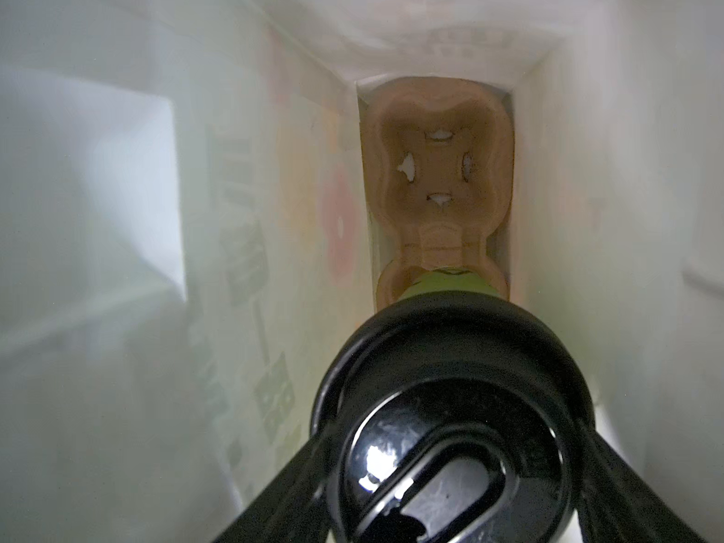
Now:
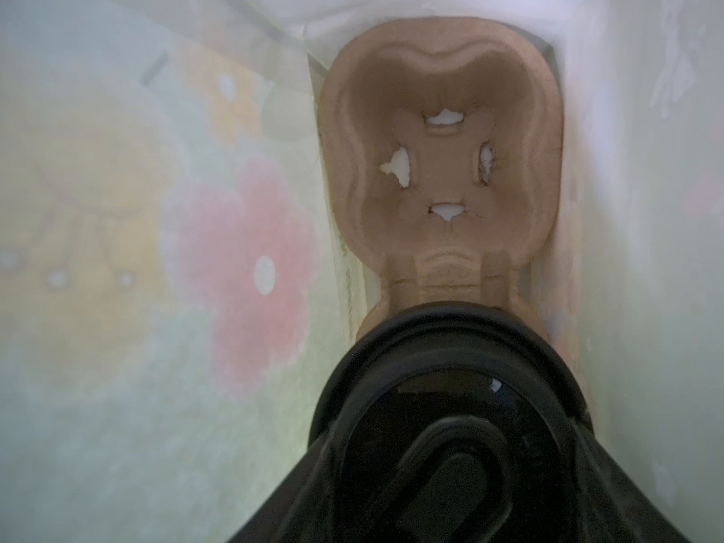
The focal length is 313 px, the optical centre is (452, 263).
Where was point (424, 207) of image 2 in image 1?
[424, 195]
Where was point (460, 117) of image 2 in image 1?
[450, 134]
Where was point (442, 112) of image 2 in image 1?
[438, 131]
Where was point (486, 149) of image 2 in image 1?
[467, 157]
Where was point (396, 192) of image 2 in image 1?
[406, 184]
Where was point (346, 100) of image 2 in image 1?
[380, 125]
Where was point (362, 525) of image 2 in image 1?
moved
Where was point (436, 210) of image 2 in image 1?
[432, 197]
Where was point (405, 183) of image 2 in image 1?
[411, 178]
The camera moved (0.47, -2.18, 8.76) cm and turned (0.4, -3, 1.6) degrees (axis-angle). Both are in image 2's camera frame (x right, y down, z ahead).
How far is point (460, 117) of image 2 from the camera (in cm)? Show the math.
Same point in image 1: (450, 134)
Lens distortion: small, but non-square pixels can throw off triangulation
Estimated depth ≈ 17.2 cm
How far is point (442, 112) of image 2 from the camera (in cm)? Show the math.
Same point in image 1: (438, 131)
Lens distortion: small, but non-square pixels can throw off triangulation
Estimated depth ≈ 17.0 cm
